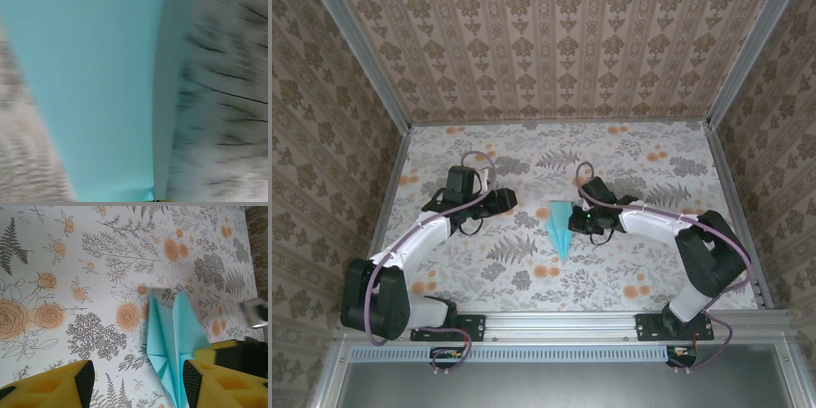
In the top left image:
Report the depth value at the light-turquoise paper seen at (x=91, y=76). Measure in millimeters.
164
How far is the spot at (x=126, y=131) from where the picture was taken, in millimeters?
154
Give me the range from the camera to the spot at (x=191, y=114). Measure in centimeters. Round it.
13
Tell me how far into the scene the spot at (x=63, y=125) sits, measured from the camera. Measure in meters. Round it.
0.19
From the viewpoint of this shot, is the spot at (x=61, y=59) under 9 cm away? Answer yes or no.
No
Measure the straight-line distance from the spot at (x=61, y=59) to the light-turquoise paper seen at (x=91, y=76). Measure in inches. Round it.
1
